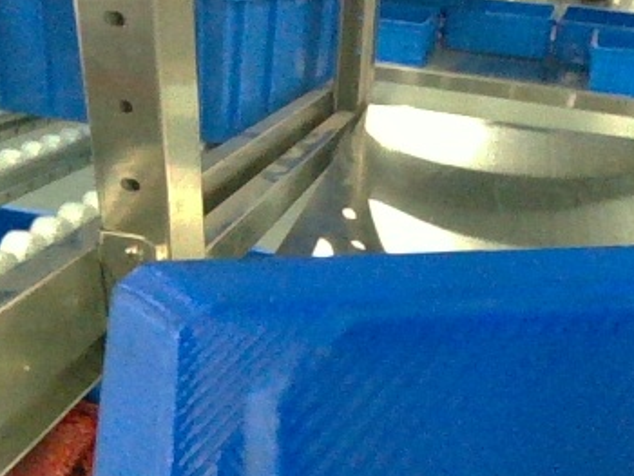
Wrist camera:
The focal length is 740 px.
Question: So how far away from us is the surface at [167, 330] in this picture?
Answer: 2.9 inches

Question: Between the surface at [227, 71] and the surface at [223, 377], which is further from where the shot was taken?
Answer: the surface at [227, 71]

Question: I'd like to know the distance between the surface at [69, 306] and the surface at [223, 377].
Answer: 16.1 inches

Question: Depth estimate for the surface at [69, 306], please.
Answer: 17.7 inches

Question: Does the surface at [314, 122] lie farther from the camera than the surface at [15, 446]?
Answer: yes

Question: How far would I have to move to get from the surface at [167, 330] to the surface at [227, 71] in a straight line?
Answer: 29.9 inches

